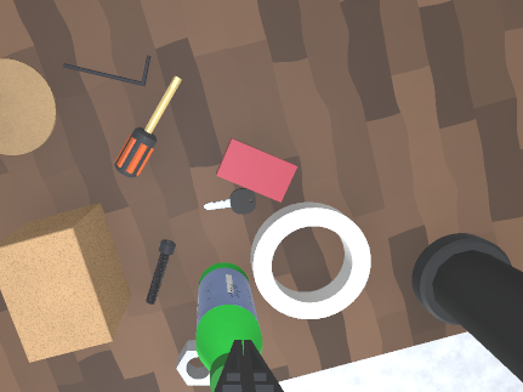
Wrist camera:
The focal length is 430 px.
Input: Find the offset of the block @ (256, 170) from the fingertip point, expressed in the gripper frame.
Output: It needs 3 cm to the right, 5 cm up and 23 cm forward.
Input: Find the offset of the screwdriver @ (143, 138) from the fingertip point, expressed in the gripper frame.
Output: It needs 7 cm to the left, 7 cm up and 22 cm forward.
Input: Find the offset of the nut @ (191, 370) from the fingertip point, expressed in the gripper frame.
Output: It needs 4 cm to the left, 16 cm down and 24 cm forward.
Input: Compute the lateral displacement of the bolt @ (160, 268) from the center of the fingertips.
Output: Looks like 6 cm to the left.
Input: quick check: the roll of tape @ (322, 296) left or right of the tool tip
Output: That's right.
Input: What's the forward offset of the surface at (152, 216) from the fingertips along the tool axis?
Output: Something like 25 cm.
